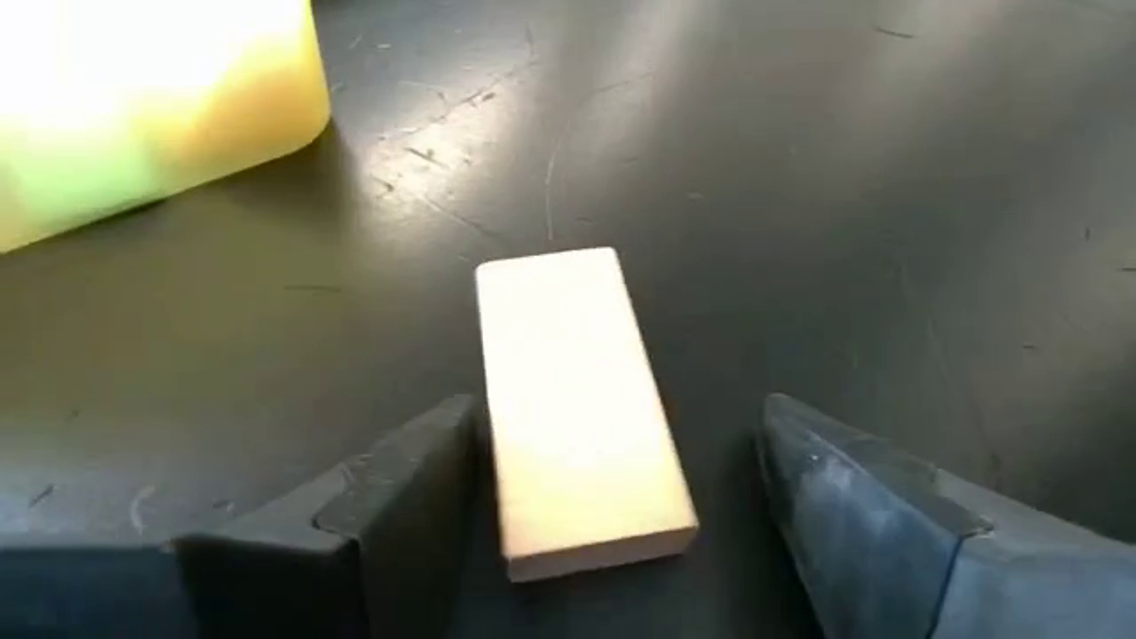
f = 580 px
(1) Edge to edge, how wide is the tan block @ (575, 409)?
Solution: 2.8 centimetres
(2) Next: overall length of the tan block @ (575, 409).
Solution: 5.8 centimetres
